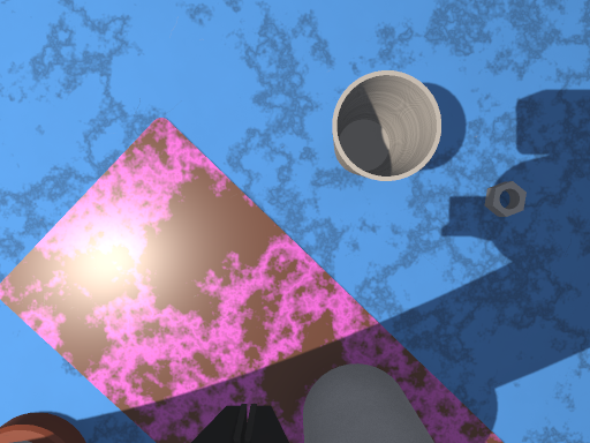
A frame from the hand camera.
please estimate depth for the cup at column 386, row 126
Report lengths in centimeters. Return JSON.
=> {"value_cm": 30.8}
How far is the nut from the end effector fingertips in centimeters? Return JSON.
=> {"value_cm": 29.9}
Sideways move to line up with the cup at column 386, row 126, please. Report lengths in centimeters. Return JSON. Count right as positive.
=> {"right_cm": 9.1}
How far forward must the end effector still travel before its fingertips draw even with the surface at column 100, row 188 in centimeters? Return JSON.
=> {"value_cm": 22.3}
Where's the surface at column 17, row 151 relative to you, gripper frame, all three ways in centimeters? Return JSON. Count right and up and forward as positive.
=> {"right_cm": -21.5, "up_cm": 9.8, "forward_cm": 22.5}
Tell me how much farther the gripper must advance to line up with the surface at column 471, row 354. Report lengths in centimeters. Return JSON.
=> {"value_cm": 22.0}
